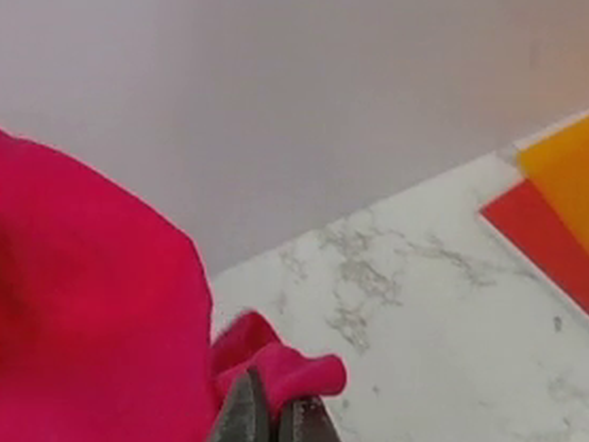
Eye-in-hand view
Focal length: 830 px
For this image, determine the depth of the spot at column 45, row 79. Give it in mm. Answer in a sentence.
In camera coordinates, the spot at column 45, row 79 has a depth of 567 mm.
Could you estimate how much farther the spot at column 139, row 164 is from the camera than the spot at column 241, row 394, in mm? Answer in a sentence.
Relative to the spot at column 241, row 394, the spot at column 139, row 164 is further back by 508 mm.
From the camera, how far is the spot at column 230, row 406, in mm? Answer in a sentence.
The estimated depth of the spot at column 230, row 406 from the camera is 126 mm.
Checking: how far is the spot at column 234, row 404 from my camera right now, in mm? Answer in a sentence.
The spot at column 234, row 404 has a depth from the camera of 127 mm.
depth from camera for the spot at column 334, row 349
Give it in mm. Answer in a sentence.
The z-distance from the camera to the spot at column 334, row 349 is 660 mm.
What's the depth of the spot at column 303, row 200 in this frame, in mm? Answer in a sentence.
In camera coordinates, the spot at column 303, row 200 has a depth of 707 mm.
How long would a straight line from the spot at column 334, row 349 to the spot at column 303, row 200 be, in mm? Answer in a sentence.
The distance separating the spot at column 334, row 349 and the spot at column 303, row 200 is roughly 131 mm.
